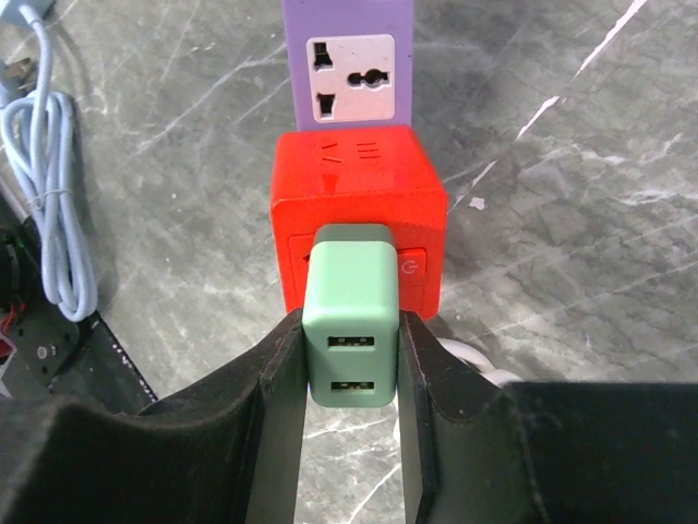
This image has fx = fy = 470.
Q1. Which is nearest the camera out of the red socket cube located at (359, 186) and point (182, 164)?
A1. the red socket cube located at (359, 186)

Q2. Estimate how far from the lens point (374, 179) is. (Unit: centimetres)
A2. about 16 cm

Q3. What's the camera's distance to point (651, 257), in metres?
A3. about 0.21 m

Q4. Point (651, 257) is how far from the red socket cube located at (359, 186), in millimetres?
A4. about 146 mm

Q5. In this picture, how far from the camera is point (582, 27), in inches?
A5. about 9 in

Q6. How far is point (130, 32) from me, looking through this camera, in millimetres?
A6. about 345 mm

